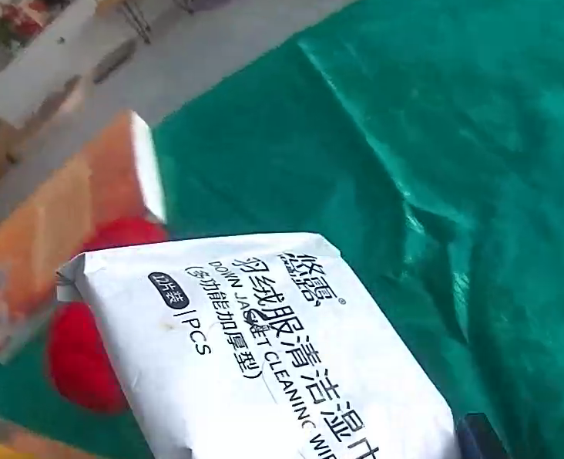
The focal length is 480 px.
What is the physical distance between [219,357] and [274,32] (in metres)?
1.791

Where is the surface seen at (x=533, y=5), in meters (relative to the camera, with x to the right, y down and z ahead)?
(0.173, -0.169, 0.283)

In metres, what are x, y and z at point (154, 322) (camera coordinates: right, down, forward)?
(-0.027, 0.019, 0.097)

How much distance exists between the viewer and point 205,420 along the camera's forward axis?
0.085 m

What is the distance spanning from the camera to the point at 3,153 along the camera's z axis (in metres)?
2.626

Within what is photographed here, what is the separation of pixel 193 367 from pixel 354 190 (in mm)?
188

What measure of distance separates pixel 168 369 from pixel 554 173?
201 millimetres

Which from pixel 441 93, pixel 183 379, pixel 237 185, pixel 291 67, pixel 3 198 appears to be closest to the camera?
pixel 183 379

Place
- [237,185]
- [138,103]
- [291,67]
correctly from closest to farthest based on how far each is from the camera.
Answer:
[237,185] < [291,67] < [138,103]

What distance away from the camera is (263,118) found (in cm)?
35.3

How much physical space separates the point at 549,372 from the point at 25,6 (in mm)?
3153

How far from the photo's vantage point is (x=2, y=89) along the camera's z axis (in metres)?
2.578

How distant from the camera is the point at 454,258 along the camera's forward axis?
20.9 cm

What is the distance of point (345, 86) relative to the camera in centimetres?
32.5

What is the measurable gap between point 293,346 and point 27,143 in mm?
2904

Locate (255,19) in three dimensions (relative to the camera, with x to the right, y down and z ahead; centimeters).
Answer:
(-12.8, -88.5, 187.1)

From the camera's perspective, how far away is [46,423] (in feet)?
0.992

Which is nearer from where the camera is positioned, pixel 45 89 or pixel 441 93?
pixel 441 93

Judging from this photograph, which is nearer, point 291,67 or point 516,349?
point 516,349

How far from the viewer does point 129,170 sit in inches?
14.95

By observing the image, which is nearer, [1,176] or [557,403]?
[557,403]

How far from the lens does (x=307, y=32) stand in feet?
1.308

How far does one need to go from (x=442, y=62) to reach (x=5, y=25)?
3.043m
